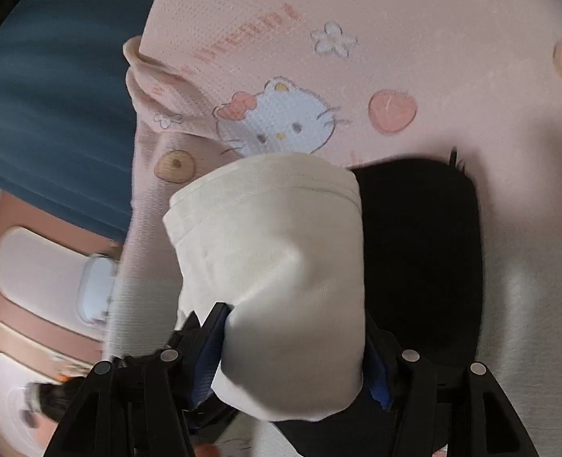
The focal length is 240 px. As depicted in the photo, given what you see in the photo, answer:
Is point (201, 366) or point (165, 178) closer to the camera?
point (201, 366)

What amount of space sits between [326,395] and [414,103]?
10.97 inches

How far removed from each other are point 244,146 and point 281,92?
0.094 m

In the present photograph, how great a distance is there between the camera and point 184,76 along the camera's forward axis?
31.2 cm

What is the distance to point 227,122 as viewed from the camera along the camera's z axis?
332 mm

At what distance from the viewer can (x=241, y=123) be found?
336mm

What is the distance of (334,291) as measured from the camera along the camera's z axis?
0.295 ft

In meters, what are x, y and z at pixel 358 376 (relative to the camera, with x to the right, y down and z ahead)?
(0.032, 0.062, 0.085)

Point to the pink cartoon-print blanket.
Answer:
[430, 48]

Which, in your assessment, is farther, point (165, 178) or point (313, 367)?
point (165, 178)

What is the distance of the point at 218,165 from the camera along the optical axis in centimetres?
32.7

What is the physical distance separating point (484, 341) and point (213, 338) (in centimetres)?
16.4

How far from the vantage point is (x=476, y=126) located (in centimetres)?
15.6

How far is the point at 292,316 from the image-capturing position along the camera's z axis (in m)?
0.085

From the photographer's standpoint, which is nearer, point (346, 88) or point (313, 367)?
point (313, 367)

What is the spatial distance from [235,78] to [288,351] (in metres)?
0.348

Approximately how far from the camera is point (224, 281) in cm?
10.5

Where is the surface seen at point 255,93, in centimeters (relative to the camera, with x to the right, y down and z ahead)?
(-3.8, -19.4, 31.1)
